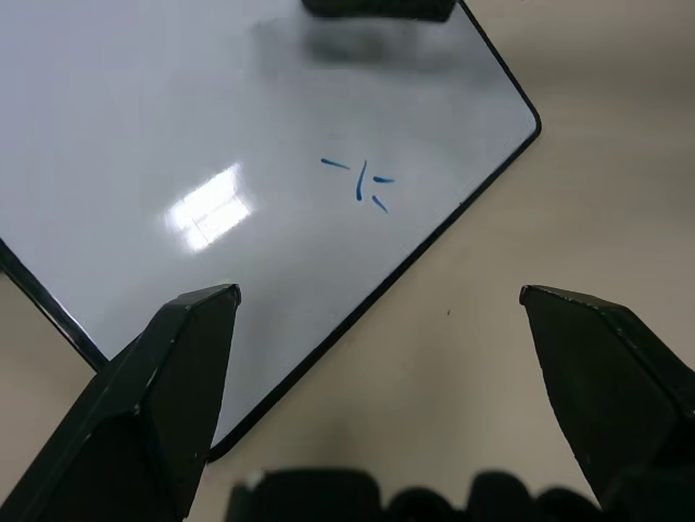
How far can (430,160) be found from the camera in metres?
0.229

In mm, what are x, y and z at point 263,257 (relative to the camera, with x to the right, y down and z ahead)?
(-35, -2, 178)

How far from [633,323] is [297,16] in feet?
0.675

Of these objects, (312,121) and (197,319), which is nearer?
(197,319)

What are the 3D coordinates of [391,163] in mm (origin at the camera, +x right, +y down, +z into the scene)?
(22, -50, 217)

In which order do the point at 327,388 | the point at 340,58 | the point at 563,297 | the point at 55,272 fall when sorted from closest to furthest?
1. the point at 563,297
2. the point at 55,272
3. the point at 327,388
4. the point at 340,58

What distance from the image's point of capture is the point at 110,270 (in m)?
0.152

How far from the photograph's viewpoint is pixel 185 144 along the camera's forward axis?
0.173m

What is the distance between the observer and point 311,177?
0.195 m

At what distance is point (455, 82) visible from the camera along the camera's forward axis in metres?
0.251

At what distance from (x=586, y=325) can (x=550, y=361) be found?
1.7cm

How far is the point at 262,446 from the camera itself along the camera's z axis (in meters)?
0.164

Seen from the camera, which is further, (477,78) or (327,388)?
(477,78)

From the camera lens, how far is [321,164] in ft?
0.653

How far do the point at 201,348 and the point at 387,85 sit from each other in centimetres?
19.0

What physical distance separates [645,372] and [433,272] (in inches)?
5.85

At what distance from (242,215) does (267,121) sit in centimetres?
4.7

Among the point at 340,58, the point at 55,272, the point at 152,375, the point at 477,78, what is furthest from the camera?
the point at 477,78

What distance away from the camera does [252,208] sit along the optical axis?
18.0 centimetres

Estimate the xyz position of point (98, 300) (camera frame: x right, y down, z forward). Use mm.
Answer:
(-87, 13, 149)

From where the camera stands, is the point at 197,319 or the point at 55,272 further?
the point at 55,272

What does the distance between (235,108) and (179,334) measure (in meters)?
0.142

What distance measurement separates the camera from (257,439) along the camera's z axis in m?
0.165
